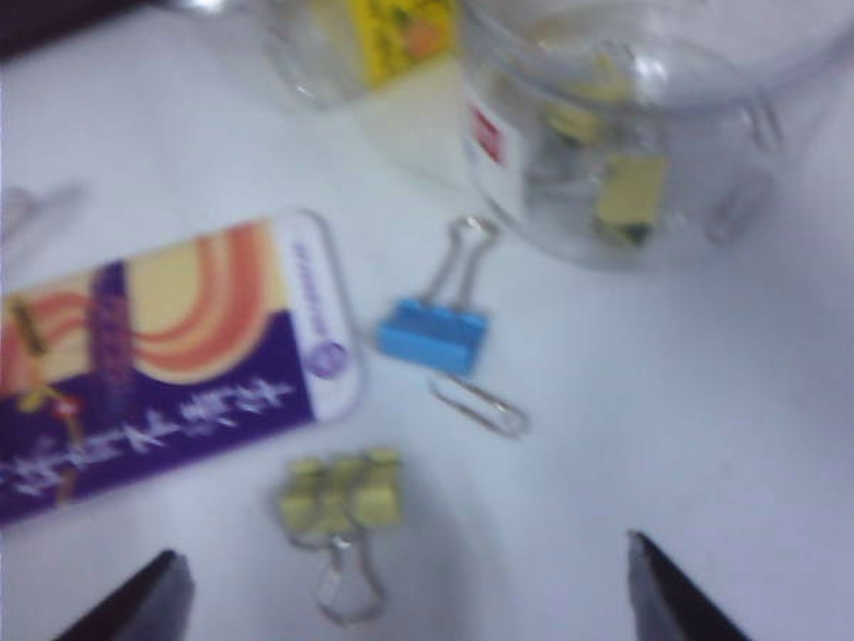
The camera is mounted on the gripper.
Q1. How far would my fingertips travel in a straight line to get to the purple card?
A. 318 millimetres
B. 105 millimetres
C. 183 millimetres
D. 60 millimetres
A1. B

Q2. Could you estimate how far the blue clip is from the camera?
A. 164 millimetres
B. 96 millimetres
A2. A

